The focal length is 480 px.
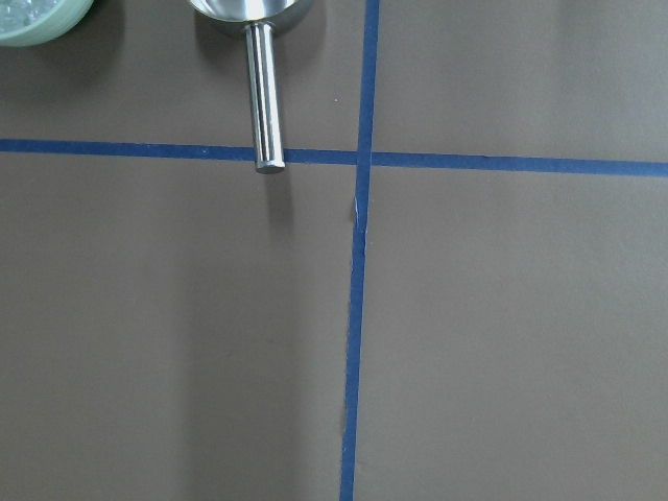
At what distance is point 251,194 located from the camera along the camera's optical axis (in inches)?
14.10

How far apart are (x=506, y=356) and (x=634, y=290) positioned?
3.99 inches

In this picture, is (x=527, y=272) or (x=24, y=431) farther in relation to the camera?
(x=24, y=431)

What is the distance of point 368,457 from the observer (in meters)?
0.357

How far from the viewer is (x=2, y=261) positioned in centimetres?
37.1

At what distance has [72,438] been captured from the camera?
1.215 feet

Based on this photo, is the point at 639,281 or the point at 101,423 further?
the point at 101,423

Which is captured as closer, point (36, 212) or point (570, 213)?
point (570, 213)

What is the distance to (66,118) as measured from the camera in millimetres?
365

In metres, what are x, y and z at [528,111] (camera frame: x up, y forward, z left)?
(0.099, 0.345, -0.138)

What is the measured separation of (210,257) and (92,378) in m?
0.131

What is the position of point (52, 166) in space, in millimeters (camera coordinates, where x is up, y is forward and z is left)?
(63, 366, 215)

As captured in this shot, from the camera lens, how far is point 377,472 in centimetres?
35.7

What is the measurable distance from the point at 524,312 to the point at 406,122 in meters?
0.162

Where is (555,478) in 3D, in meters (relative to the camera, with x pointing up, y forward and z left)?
(-0.167, 0.350, -0.160)

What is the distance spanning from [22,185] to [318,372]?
267mm

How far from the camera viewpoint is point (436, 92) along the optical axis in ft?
1.143

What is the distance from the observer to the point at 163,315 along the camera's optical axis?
1.194 feet

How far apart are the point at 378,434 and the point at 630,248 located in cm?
22.6

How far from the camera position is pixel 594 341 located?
34.6cm

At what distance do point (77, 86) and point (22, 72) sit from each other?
0.149ft
